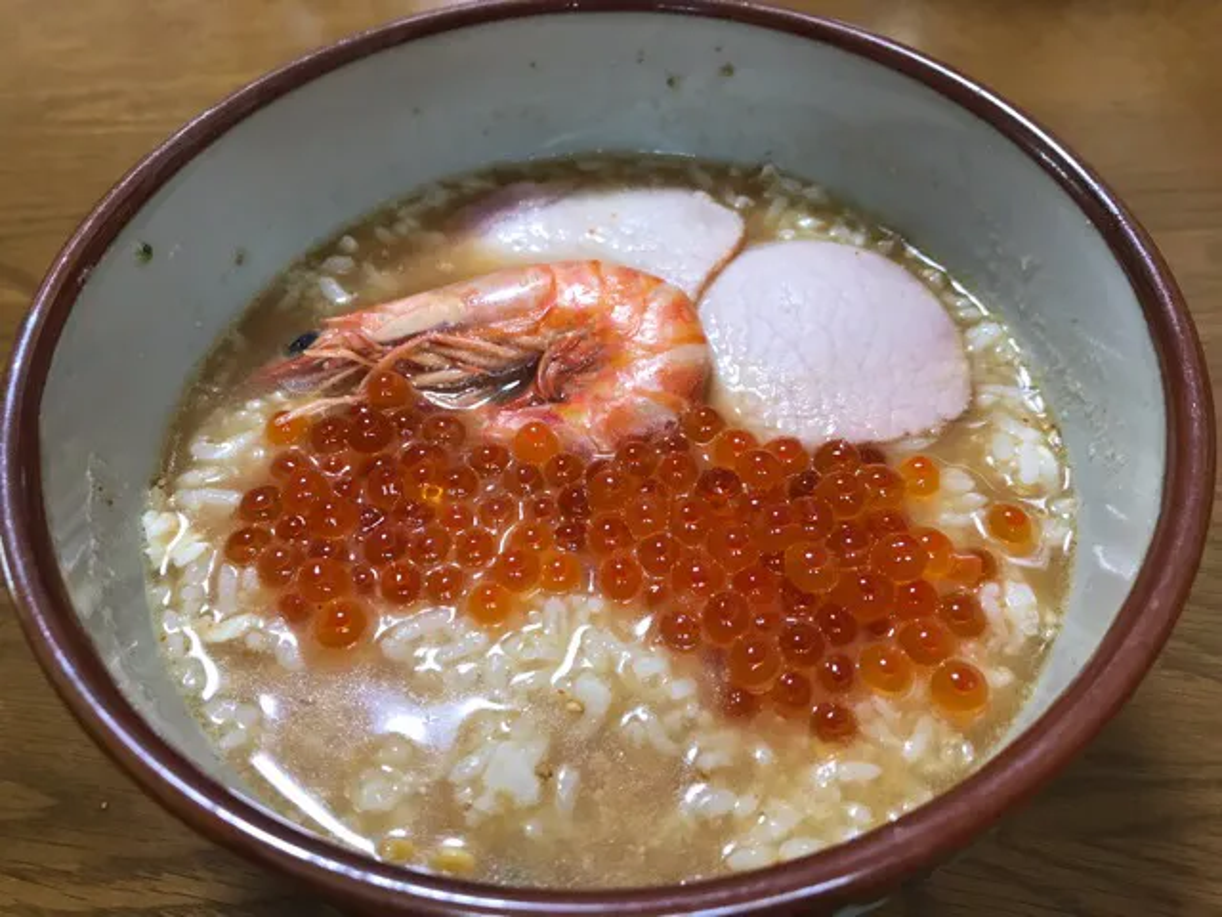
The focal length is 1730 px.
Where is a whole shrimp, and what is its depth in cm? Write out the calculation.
Location: (537, 327)
Endpoints: (266, 369), (709, 354)
Span in the image = sqrt((709 - 266)^2 + (369 - 354)^2) = 443 px
Real span: about 7.8 cm
Distance = focal length * real span / span in the image = 1730 * 7.8 / 443 = 30.5 cm
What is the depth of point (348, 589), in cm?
27.6
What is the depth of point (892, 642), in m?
0.27
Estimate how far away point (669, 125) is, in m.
0.34
